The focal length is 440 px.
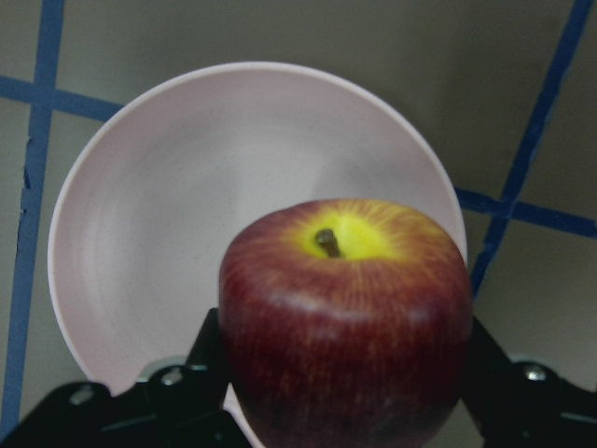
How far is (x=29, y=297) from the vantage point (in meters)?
0.231

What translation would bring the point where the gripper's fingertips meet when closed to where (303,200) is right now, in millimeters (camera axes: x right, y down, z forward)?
(-13, -50, 61)

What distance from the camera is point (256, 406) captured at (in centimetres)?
8.6

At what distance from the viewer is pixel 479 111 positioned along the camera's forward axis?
0.218 metres

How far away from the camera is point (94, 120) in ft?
0.688

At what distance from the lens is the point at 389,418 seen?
0.103m

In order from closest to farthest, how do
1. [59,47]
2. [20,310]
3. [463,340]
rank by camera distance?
[463,340] → [59,47] → [20,310]

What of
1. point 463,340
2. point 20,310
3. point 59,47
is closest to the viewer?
point 463,340

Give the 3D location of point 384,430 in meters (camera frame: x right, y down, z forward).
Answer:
(0.019, 0.050, 0.104)

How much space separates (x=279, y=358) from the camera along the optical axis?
10.2 centimetres

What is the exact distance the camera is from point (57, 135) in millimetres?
211

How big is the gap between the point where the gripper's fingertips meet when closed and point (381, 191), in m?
0.083

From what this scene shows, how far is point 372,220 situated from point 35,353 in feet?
0.701

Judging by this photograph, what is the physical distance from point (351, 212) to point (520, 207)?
0.141 metres

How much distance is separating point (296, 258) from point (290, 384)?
0.031 m

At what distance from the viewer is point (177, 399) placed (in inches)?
3.86

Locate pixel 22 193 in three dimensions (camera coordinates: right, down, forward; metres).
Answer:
(-0.141, -0.014, 0.217)

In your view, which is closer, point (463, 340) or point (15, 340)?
point (463, 340)

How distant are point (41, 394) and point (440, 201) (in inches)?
9.49

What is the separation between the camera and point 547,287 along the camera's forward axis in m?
0.245

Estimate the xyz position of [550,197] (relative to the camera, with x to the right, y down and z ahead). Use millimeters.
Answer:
(130, -13, 232)

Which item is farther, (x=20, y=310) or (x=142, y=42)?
(x=20, y=310)

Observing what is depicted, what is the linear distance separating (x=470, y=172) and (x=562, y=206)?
0.056 m

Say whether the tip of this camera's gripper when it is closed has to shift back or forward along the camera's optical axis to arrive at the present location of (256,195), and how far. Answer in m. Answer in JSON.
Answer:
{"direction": "forward", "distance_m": 0.060}

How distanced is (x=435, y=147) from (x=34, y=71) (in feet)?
0.641

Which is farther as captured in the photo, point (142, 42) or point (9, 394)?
point (9, 394)

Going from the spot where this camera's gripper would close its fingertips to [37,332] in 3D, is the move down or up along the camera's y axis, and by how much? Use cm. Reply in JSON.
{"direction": "down", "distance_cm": 2.1}
